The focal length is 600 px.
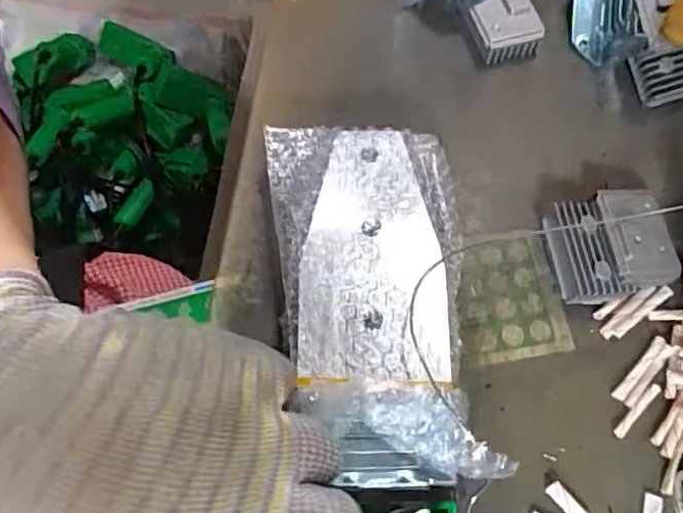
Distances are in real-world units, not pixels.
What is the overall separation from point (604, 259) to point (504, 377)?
0.068 meters

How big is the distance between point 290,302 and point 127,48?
3.053ft

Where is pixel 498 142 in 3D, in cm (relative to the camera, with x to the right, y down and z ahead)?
(8.0, -5.6, 30.2)

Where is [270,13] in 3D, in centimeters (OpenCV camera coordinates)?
(-3.5, -12.4, 32.8)

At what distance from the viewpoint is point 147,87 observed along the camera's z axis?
0.952 metres

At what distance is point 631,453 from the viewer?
240mm

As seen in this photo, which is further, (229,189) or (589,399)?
(229,189)

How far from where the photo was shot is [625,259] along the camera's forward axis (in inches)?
9.99

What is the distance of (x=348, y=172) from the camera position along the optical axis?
25.9cm

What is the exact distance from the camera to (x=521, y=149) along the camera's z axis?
0.987 feet

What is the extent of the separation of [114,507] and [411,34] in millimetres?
271

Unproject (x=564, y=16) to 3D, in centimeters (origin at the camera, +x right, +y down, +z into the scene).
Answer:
(12.2, -12.8, 33.0)

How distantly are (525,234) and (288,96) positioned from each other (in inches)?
5.44

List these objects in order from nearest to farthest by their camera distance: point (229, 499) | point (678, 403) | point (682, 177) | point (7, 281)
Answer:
point (229, 499)
point (7, 281)
point (678, 403)
point (682, 177)

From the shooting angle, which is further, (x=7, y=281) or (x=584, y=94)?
(x=584, y=94)

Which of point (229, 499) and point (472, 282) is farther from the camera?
point (472, 282)

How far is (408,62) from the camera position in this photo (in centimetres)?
31.9

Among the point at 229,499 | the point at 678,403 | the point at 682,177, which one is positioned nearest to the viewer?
the point at 229,499

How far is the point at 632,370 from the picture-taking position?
252 mm

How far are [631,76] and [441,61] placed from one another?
0.098 meters

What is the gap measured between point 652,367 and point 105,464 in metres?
0.224

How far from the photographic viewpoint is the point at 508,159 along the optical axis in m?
0.299

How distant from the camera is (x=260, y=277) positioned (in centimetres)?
27.2
